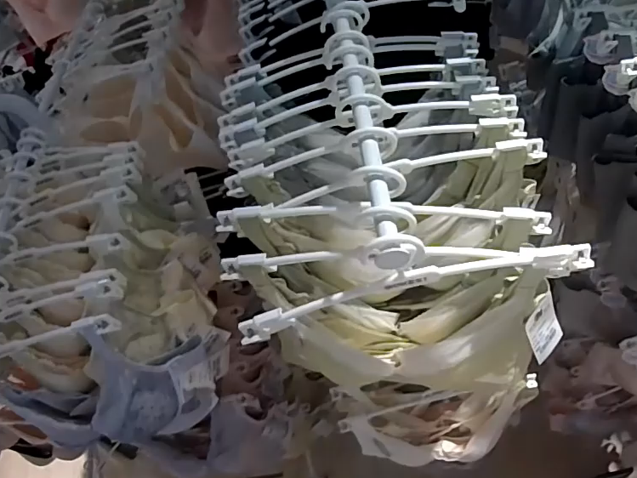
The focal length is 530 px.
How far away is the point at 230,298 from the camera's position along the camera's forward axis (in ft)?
2.67

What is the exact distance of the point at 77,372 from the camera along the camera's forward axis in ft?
1.94

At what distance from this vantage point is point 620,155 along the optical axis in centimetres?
49.1

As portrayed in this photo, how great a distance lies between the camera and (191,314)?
61.6 cm

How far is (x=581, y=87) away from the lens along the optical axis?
560 mm

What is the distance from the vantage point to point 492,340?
0.42 meters

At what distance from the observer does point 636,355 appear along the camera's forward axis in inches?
23.94

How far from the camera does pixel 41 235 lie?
0.67 metres

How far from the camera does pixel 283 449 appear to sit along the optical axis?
34.19 inches
